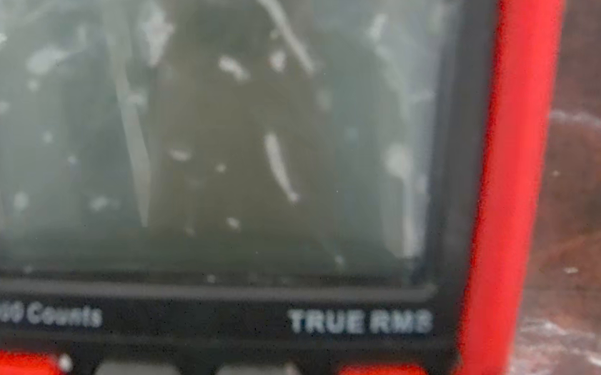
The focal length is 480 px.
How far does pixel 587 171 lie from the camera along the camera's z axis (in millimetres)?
118

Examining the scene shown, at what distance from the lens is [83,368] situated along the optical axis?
62 millimetres

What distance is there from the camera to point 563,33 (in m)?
0.11

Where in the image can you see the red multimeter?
(199, 107)

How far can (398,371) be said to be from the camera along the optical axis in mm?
67

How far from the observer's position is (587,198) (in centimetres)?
12.0
